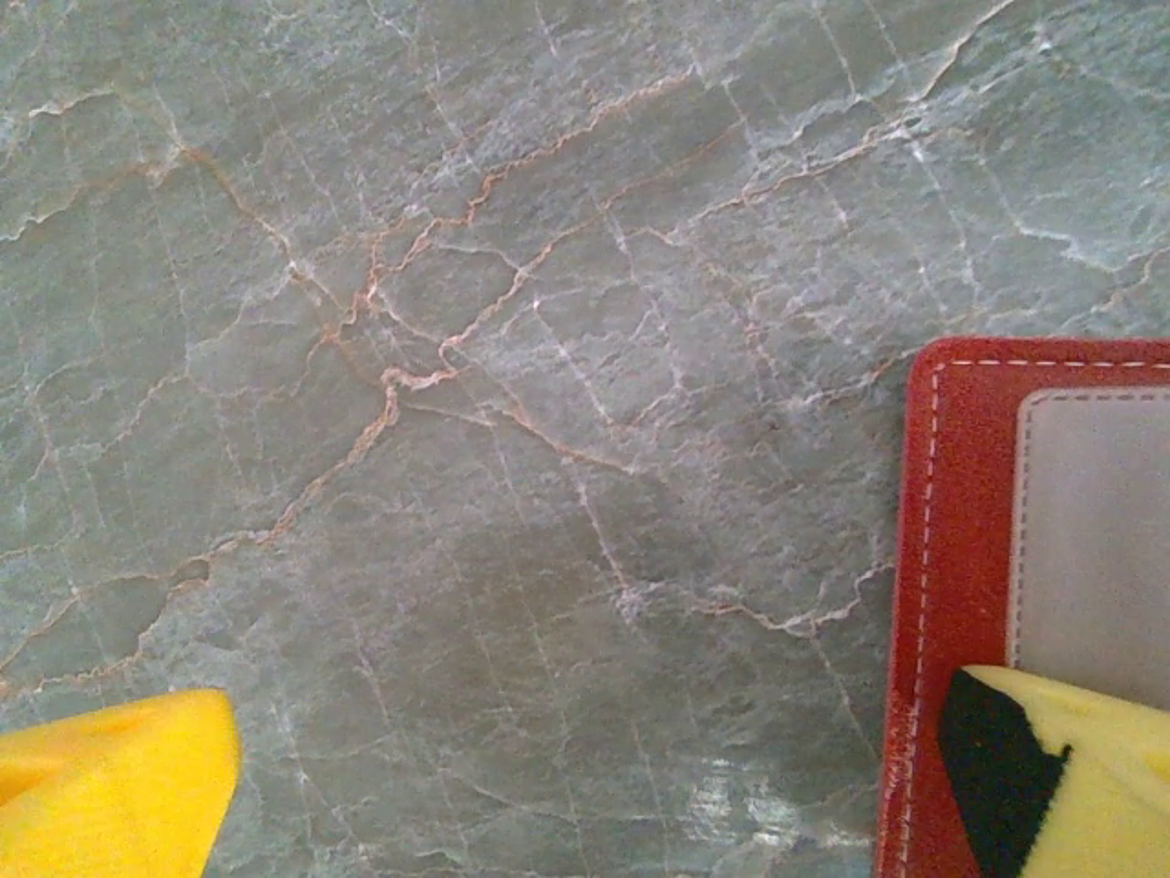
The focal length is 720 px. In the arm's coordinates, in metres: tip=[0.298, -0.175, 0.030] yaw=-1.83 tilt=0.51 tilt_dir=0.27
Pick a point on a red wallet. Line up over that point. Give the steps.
Red wallet: at (960, 522)
Going straight down, the gripper lands at: (621, 659)
Gap right in the image ≈ 0.048 m
Gap up in the image ≈ 0.023 m
Image right, in the arm's axes = (cos(yaw), sin(yaw)) = (cos(-1.83), sin(-1.83)) = (-0.256, -0.967)
Image up, in the arm's axes = (-sin(yaw), cos(yaw)) = (0.967, -0.256)
Move = gap right × image right + gap up × image up = 0.048 × (-0.256, -0.967) + 0.023 × (0.967, -0.256) = (0.010, -0.052) m
Goal = tip + move = (0.298, -0.175) + (0.010, -0.052) = (0.308, -0.227) m
Length of the move = √(0.010² + (-0.052)²) = 0.053 m
Lined up before the move (within 0.02 m)? 0.053 ≥ 0.02, so no
